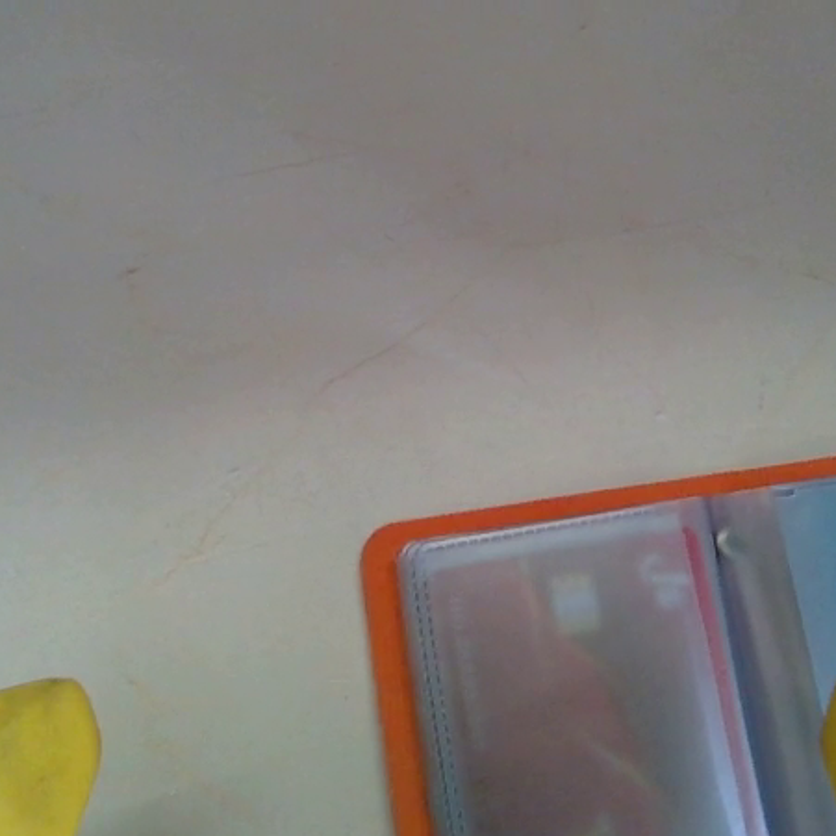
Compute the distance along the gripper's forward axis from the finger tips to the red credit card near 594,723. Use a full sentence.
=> For the fingertips to be even with the red credit card near 594,723, the arm must advance 3.5 centimetres.
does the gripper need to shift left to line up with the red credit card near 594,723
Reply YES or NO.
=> NO
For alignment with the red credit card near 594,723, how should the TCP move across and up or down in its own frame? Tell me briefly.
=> It's 2.7 centimetres right and 3.8 centimetres down.
